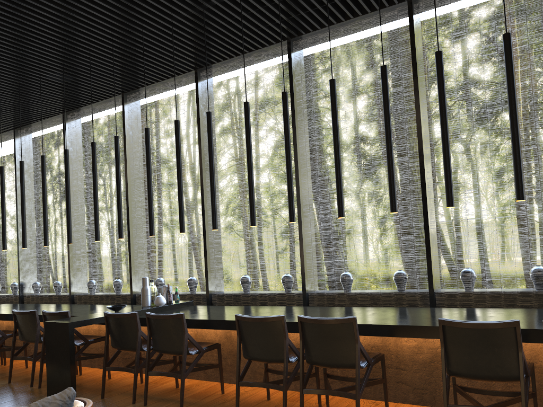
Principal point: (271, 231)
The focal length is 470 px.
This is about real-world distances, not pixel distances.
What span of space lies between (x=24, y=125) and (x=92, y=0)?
15.8 feet

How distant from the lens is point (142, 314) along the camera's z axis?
5186 millimetres

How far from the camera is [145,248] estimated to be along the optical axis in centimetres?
752

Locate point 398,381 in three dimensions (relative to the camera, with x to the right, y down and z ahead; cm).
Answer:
(105, 124, 389)

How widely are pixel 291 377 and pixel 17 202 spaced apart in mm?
7426

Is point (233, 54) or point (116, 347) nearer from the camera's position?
point (116, 347)

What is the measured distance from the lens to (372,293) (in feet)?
17.4

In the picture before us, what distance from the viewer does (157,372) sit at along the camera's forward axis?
424 centimetres

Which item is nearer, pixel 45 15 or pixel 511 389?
pixel 511 389

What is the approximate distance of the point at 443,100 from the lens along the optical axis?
12.3 feet

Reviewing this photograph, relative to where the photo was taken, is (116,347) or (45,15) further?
(45,15)

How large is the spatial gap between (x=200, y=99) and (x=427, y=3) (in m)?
3.15

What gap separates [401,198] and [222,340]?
14590mm

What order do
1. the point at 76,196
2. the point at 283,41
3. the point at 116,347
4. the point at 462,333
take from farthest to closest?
the point at 76,196
the point at 283,41
the point at 116,347
the point at 462,333

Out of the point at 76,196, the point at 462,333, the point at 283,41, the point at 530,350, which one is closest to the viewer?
the point at 462,333

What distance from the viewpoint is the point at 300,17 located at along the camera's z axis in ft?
17.6

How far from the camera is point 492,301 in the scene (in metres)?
4.68

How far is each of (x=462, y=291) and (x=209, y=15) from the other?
399cm

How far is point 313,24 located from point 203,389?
14.2ft

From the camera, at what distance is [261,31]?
18.4 feet

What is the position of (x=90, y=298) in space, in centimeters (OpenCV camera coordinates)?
(-301, 112, 784)

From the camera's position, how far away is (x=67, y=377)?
441 centimetres

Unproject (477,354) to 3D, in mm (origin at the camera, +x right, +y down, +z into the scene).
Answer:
(1265, 755, 2881)
